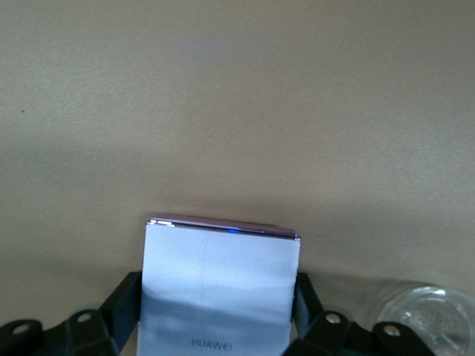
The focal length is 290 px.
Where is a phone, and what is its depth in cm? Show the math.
Location: (218, 277)
Edges: (142, 283), (293, 295)
Apparent span = √((293 − 142)² + (295 − 283)²) = 151 px
Physical span ≈ 7.1 cm
Depth = focal length × physical span / apparent span = 290 × 7.1 / 151 = 13.6 cm
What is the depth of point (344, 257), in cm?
15.3
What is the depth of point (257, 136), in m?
0.15
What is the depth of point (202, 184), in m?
0.15
